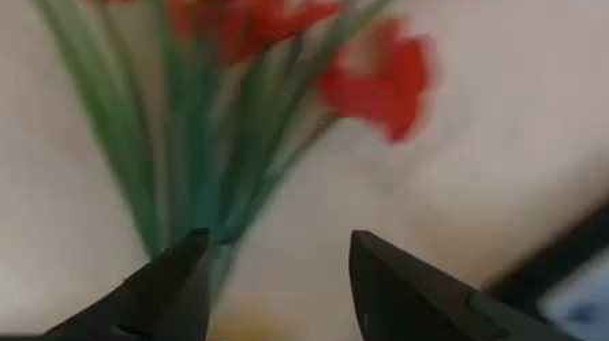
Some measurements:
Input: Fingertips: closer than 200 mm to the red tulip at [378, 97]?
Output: Yep.
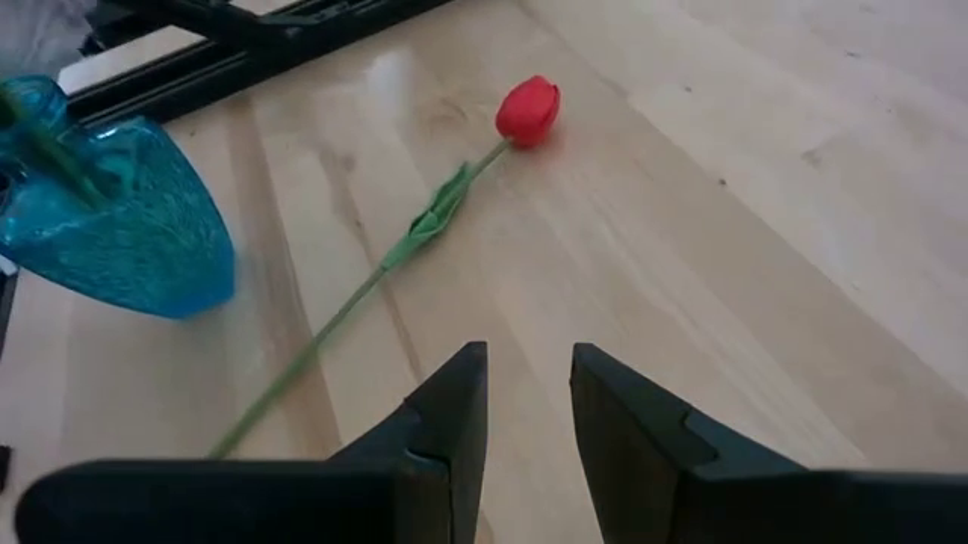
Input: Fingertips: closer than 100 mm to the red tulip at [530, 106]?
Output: Nope.
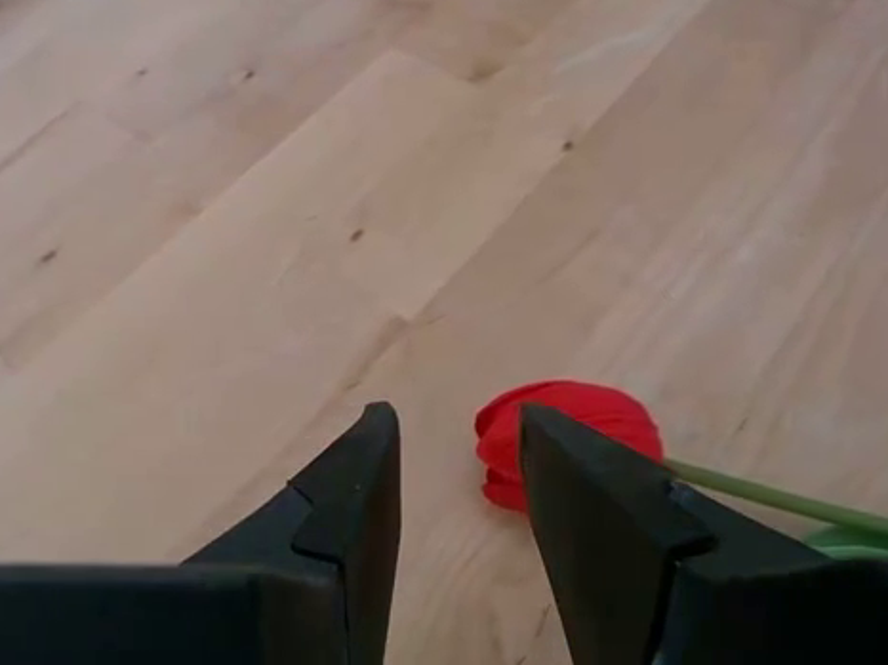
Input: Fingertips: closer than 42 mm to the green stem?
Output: Nope.
